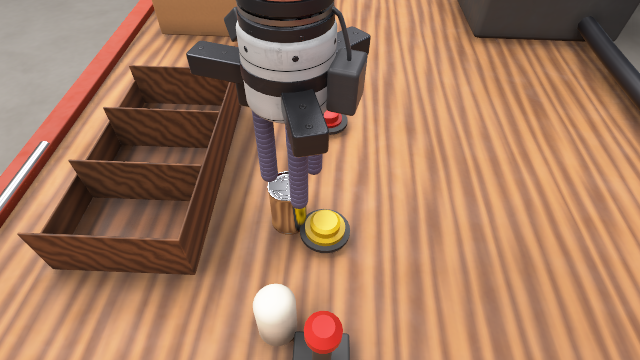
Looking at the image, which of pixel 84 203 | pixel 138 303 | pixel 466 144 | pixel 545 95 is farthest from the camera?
pixel 545 95

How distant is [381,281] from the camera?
0.478m

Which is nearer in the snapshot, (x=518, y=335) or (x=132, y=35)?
(x=518, y=335)

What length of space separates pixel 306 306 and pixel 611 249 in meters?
0.418

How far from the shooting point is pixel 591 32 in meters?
0.812

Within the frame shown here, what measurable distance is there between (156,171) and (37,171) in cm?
22.7

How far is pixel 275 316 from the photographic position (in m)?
0.373

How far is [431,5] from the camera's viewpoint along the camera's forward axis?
1.000 m

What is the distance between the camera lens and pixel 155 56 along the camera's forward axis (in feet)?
2.659

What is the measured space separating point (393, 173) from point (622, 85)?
50.1 centimetres

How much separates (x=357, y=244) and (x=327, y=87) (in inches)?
11.56

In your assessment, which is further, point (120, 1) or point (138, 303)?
point (120, 1)

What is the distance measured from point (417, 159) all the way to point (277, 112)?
1.312 ft

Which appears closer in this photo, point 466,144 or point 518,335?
point 518,335

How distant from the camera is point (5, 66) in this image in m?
2.250

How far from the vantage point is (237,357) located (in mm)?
415

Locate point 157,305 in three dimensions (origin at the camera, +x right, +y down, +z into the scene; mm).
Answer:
(-192, 148, 452)

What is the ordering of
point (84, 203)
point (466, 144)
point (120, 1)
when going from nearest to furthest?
point (84, 203) → point (466, 144) → point (120, 1)

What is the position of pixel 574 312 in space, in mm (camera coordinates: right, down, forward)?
(304, 158, 457)

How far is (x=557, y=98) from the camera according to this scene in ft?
2.430

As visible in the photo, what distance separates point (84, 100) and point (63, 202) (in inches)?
10.99

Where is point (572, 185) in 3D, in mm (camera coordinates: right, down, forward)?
(391, 9, 592)

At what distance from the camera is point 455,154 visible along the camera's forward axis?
632 mm
